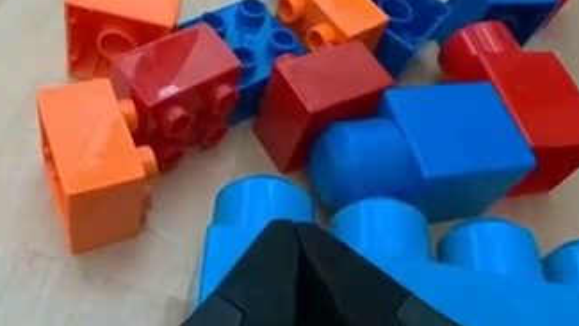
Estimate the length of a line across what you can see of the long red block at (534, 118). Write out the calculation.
Physical size ≈ 5.7 cm
Endpoints: (483, 24), (566, 177)
Apparent size = √((566 − 483)² + (177 − 24)²) = 174 px
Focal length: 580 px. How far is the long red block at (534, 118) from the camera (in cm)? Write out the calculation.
Distance = focal length × physical size / apparent size = 580 × 5.7 / 174 = 19.0 cm
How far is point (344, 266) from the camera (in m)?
0.083
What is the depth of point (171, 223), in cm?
16.3
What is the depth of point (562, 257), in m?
0.158
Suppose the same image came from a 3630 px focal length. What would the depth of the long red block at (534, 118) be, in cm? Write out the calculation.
Distance = focal length × physical size / apparent size = 3630 × 5.7 / 174 = 118.9 cm
